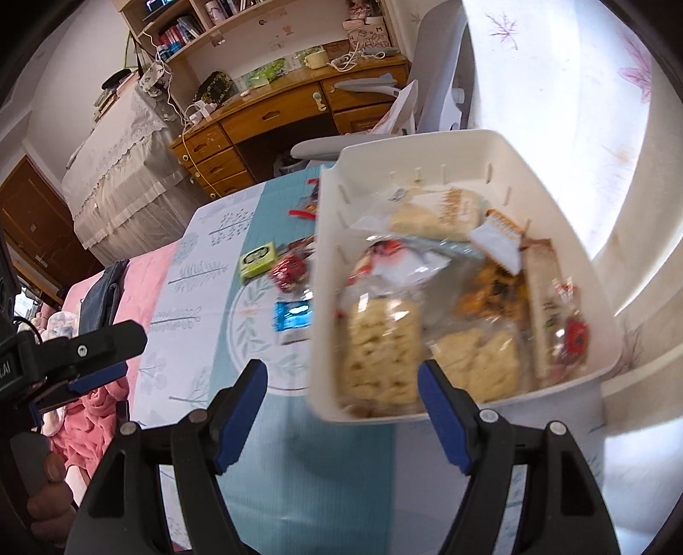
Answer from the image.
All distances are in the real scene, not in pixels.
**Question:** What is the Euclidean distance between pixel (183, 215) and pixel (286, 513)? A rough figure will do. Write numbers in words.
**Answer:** one thousand five hundred sixty-six millimetres

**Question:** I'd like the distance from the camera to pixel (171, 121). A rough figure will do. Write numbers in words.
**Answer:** nine hundred ninety-eight millimetres

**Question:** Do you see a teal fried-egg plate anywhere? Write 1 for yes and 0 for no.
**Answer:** 0

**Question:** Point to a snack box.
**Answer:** (518, 196)

